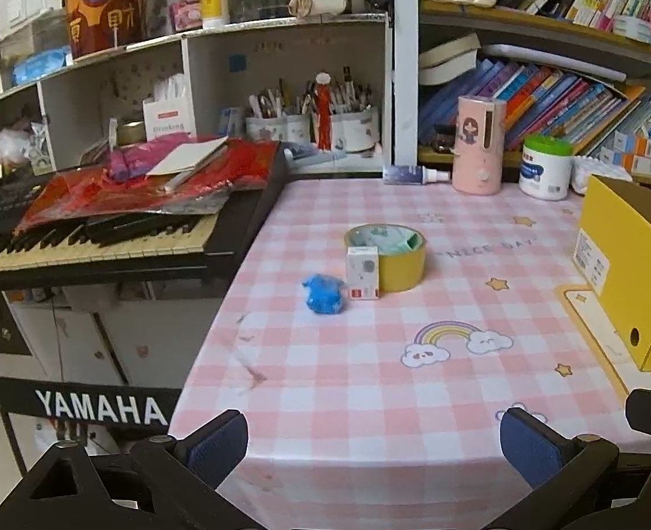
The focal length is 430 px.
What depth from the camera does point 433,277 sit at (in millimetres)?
465

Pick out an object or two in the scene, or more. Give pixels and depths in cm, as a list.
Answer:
- Yamaha keyboard [87,242]: 59.9 cm
- checked tablecloth [363,351]: 36.5 cm

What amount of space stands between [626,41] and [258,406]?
879mm

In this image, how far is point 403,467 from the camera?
26.2 centimetres

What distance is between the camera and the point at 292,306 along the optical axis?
1.421 ft

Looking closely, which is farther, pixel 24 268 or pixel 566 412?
pixel 24 268

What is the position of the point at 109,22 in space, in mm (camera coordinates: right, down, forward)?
(-448, -497, 688)

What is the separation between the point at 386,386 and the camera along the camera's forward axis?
0.327 m

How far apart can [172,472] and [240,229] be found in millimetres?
509

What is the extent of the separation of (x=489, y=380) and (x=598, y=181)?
0.274 metres

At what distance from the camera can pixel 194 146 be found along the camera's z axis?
2.475 feet

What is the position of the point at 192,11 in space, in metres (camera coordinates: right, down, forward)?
(-0.281, -0.515, 0.730)

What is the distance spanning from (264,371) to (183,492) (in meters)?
0.286

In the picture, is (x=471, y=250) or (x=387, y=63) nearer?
(x=471, y=250)

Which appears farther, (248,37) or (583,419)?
(248,37)

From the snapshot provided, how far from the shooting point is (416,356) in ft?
1.166

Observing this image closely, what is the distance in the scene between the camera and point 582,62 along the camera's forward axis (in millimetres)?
678

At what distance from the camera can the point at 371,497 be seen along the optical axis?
0.897 ft
